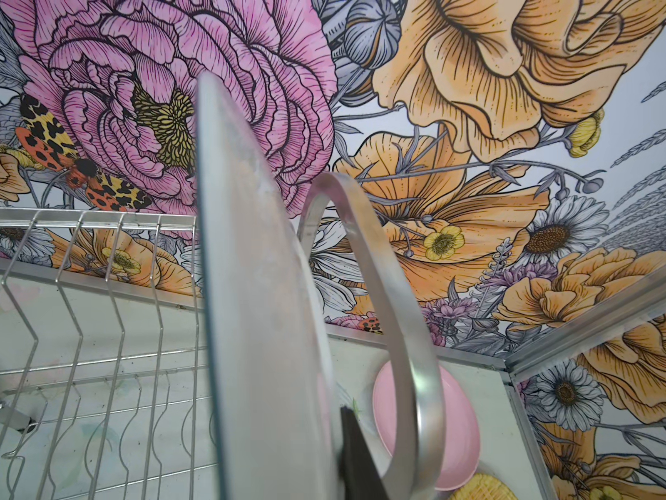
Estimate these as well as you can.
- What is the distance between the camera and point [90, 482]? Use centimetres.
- Roughly 32.0 centimetres from the viewpoint.
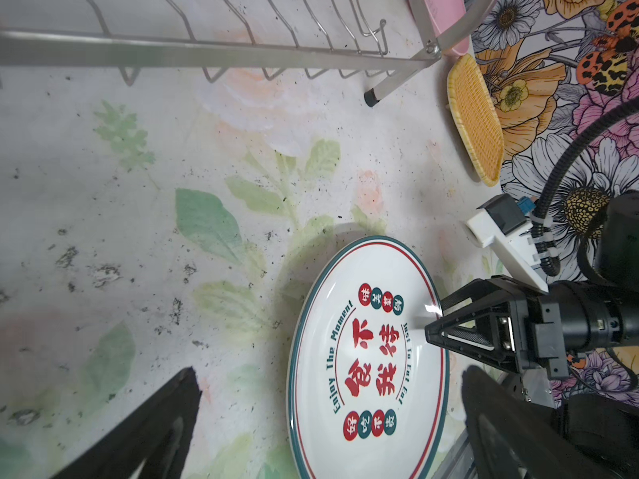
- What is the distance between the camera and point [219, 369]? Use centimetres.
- Roughly 16.3 centimetres from the viewpoint.
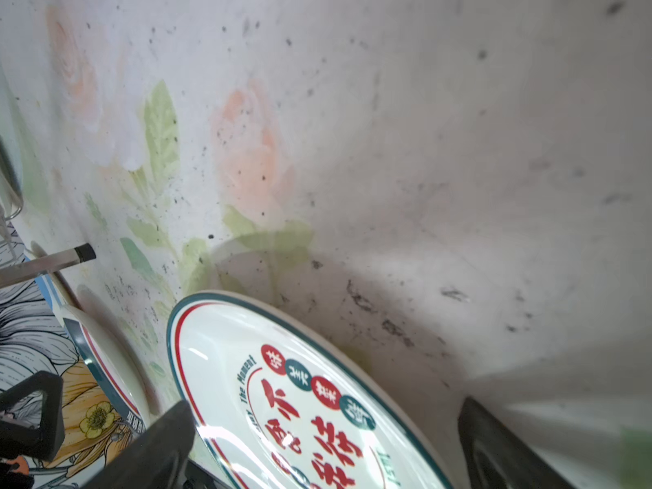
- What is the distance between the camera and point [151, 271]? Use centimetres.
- Roughly 20.7 centimetres from the viewpoint.
